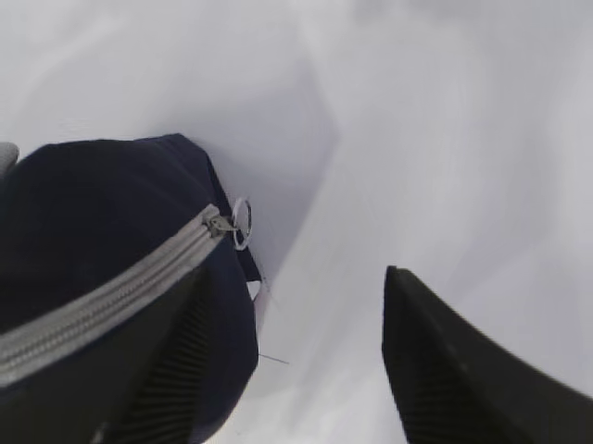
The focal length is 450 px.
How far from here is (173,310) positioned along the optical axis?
94 mm

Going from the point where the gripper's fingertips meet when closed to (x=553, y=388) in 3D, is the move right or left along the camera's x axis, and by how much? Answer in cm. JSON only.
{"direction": "right", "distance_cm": 4.0}

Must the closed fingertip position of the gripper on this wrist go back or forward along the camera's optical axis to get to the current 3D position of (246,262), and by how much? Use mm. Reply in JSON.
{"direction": "forward", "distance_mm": 220}

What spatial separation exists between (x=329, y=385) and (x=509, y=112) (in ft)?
0.789

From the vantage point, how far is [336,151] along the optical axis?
34.8cm

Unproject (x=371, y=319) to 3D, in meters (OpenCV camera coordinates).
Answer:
(0.054, 0.085, 0.338)

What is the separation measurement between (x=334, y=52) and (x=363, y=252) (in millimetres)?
157

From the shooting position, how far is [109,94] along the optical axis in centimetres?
37.3

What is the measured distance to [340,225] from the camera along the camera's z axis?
0.345 m

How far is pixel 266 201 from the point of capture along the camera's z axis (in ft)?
1.158

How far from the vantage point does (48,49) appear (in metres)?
0.380

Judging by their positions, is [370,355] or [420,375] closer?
[420,375]

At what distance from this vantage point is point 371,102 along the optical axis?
347 mm

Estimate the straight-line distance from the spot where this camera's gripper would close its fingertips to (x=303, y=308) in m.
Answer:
0.229

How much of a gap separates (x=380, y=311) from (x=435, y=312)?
253mm

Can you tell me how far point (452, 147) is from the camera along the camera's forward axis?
0.339m

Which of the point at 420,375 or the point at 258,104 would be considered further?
the point at 258,104

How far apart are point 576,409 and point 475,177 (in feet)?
0.957

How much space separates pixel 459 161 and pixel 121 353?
0.996 ft

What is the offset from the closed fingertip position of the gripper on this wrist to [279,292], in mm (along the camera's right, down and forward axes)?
(-14, 42, 226)

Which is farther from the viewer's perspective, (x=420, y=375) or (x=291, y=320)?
(x=291, y=320)

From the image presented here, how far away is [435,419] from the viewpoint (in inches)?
3.25

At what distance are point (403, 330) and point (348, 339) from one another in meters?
0.249

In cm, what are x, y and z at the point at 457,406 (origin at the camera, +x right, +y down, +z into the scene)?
(2.5, 3.2, 7.2)

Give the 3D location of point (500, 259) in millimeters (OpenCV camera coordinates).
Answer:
(146, 39, 330)
